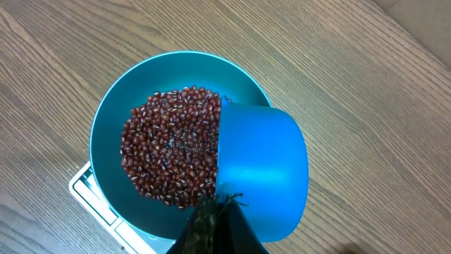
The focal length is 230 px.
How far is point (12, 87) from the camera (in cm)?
29.5
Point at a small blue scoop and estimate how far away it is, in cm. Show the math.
Pixel: (262, 154)
Edges: (218, 168), (308, 173)
Size in the image = sqrt((308 - 218)^2 + (173 - 168)^2) = 90 px
Physical size ≈ 4.6 cm
Distance from the camera = focal length * physical size / size in the image = 230 * 4.6 / 90 = 11.8 cm
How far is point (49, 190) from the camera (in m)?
0.287
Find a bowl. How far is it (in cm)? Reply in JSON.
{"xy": [177, 70], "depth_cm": 23.1}
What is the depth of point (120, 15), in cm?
31.3
